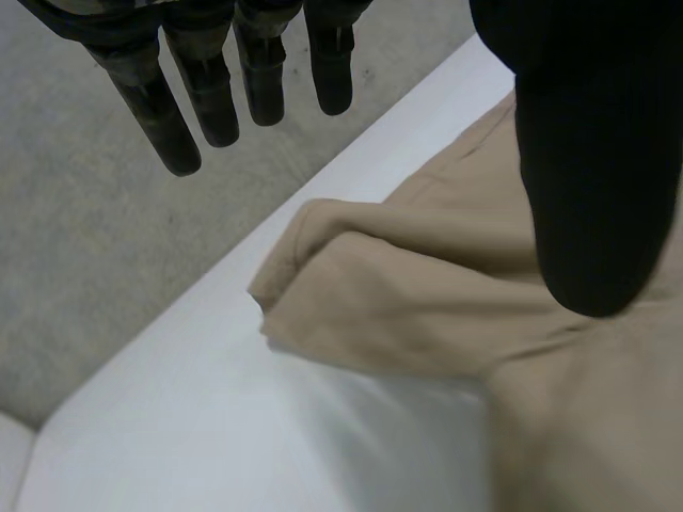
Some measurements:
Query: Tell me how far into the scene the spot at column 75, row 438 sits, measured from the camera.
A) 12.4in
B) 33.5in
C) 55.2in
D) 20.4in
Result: D) 20.4in
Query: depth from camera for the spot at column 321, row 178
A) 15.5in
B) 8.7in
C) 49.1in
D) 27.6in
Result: D) 27.6in
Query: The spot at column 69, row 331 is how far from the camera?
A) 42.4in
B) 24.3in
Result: B) 24.3in
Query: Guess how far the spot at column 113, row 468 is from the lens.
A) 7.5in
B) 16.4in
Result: B) 16.4in
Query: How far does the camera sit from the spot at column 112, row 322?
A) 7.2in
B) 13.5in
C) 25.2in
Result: C) 25.2in
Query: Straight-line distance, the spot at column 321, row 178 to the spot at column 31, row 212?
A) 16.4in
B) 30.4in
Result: A) 16.4in
